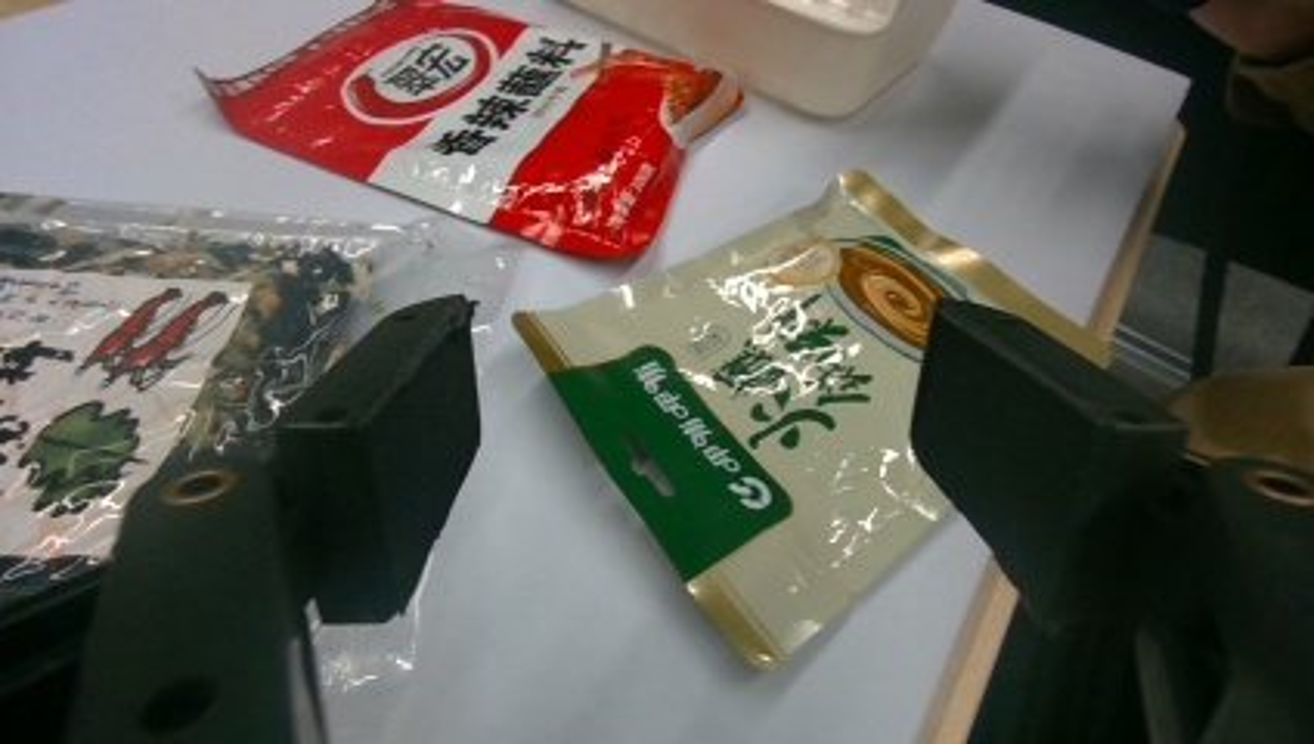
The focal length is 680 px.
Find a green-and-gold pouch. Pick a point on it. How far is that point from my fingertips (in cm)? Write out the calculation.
Where the fingertips would meet: pixel (685, 343), depth ≈ 10.8 cm
Green-and-gold pouch: pixel (760, 447), depth ≈ 22.0 cm
Forward = object depth - fingertip depth = 22.0 - 10.8 = 11.2 cm
Right of the fingertips ≈ 2.9 cm
Down from the fingertips ≈ 2.9 cm
Distance = sqrt(forward^2 + right^2 + down^2) = sqrt(11.2^2 + 2.9^2 + 2.9^2) = 11.9 cm
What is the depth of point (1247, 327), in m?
1.144
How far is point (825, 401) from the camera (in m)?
0.230
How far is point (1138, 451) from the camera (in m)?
0.072
